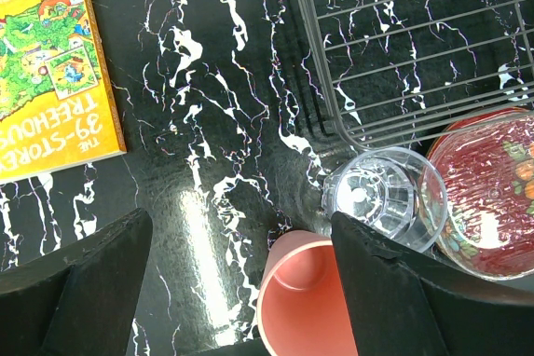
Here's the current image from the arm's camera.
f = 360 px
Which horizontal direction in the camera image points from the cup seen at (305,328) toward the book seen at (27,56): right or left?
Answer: left
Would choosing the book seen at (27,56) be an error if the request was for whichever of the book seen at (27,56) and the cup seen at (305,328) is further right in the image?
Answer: yes
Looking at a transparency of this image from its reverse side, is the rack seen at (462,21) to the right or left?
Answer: left
